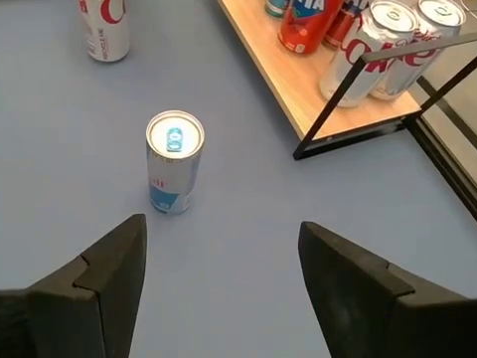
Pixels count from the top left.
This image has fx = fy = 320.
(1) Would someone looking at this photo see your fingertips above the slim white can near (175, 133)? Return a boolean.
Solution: false
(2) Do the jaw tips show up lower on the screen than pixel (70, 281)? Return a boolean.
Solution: false
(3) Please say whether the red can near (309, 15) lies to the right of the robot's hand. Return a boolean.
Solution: true
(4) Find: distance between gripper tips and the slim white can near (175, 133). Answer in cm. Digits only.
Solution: 19
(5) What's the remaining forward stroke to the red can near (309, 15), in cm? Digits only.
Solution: 38
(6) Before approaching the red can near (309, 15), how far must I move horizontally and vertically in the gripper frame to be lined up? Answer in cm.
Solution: 14 to the right, 11 up
